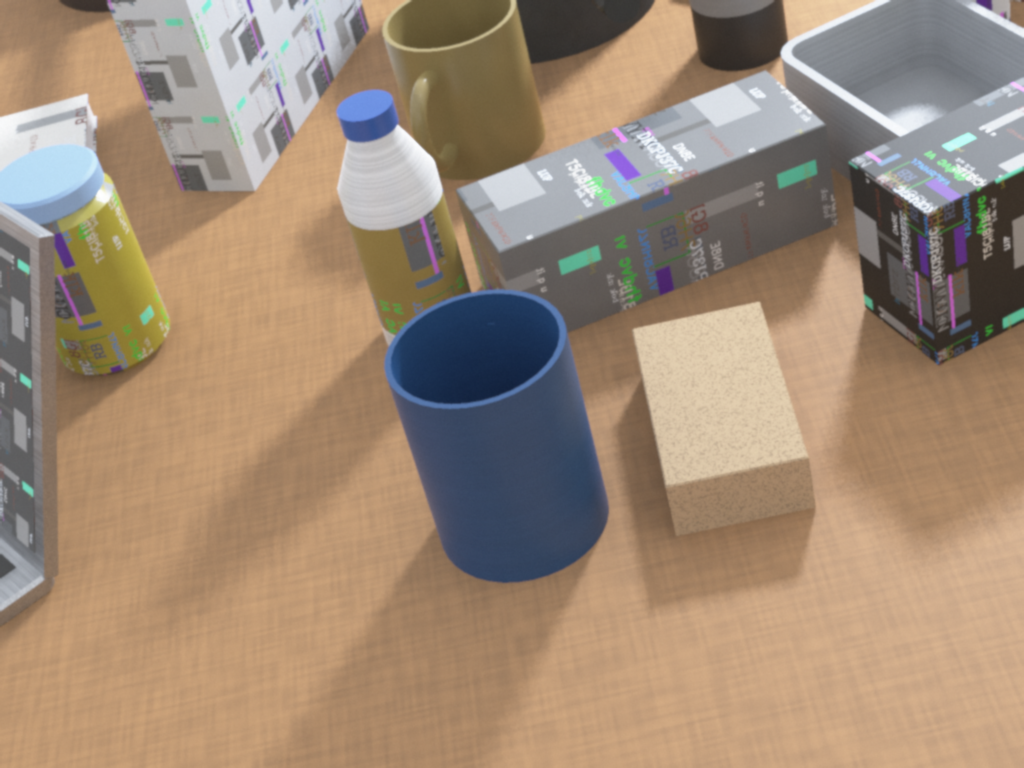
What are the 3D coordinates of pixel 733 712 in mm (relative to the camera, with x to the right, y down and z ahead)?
(95, 141, 771)

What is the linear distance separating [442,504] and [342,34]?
1.808ft

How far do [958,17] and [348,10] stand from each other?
1.465 feet

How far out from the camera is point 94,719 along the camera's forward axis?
0.848m

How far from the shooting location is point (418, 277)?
974 mm

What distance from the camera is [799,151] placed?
98.4cm

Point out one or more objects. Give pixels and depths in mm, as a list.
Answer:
- box (722, 420): 865 mm
- bottle (396, 214): 948 mm

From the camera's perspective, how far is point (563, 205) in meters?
0.973

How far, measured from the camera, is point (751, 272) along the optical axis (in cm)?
100.6

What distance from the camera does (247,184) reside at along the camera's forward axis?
1.184 metres

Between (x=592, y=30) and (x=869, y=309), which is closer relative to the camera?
(x=869, y=309)

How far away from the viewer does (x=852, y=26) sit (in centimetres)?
108.7

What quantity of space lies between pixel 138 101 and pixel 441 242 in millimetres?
441

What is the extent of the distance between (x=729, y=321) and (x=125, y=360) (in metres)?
0.361

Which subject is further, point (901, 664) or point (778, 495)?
point (778, 495)

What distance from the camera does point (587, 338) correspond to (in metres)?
0.992

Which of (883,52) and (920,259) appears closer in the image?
(920,259)

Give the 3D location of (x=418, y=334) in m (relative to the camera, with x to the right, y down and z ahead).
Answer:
(-0.044, -0.023, 0.851)
